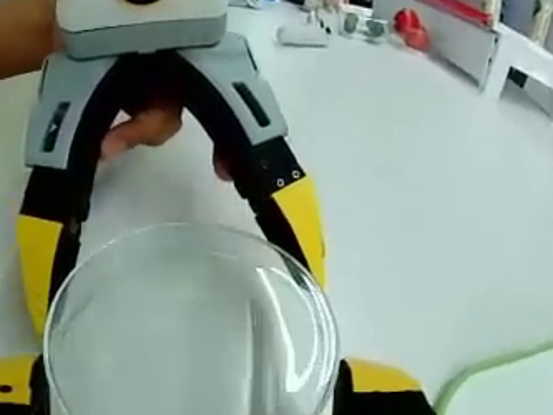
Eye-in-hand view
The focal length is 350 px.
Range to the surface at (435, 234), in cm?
24.8 centimetres
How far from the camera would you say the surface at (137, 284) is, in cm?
13.5 centimetres
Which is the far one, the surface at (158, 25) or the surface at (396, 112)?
The surface at (396, 112)
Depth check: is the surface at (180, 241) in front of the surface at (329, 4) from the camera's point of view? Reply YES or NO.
YES
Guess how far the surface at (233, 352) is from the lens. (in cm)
12.3 centimetres
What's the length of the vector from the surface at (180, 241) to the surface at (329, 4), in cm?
107.1 centimetres
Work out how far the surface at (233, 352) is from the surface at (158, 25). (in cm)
13.8 centimetres
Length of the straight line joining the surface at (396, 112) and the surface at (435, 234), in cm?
22.0 centimetres
